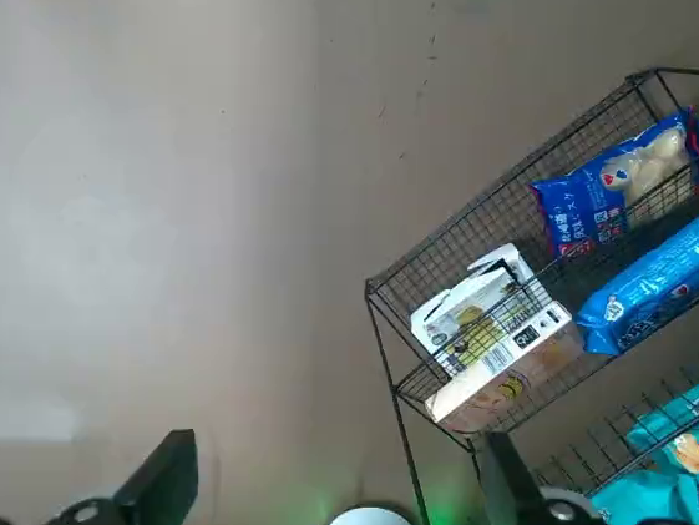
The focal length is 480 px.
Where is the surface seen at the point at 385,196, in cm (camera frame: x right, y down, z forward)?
(4.5, -8.2, 59.7)

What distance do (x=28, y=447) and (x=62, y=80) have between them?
1.699ft

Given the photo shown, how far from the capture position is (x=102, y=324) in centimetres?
66.3

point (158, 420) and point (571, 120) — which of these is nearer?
point (571, 120)

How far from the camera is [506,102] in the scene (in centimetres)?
56.2

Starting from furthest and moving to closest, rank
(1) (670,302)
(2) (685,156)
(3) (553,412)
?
1. (3) (553,412)
2. (2) (685,156)
3. (1) (670,302)

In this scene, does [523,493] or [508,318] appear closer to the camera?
[523,493]

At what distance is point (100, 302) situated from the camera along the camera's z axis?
25.82 inches

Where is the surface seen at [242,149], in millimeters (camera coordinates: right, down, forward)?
(-131, -139, 597)

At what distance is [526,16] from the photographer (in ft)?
1.770

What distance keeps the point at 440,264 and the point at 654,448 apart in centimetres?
38.8

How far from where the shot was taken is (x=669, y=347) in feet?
2.008

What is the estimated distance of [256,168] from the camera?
601mm

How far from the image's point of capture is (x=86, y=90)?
59.5 centimetres

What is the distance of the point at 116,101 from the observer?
595 mm

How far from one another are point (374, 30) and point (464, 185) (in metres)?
0.208

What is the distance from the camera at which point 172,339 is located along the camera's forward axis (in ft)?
2.167

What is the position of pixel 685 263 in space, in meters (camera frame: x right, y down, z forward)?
(0.282, 0.001, 0.389)

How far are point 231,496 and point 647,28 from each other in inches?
32.19

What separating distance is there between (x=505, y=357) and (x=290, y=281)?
0.997ft

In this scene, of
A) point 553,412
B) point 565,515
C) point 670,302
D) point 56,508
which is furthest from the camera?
point 56,508

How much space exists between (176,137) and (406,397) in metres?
0.448

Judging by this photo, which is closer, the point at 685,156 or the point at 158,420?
the point at 685,156
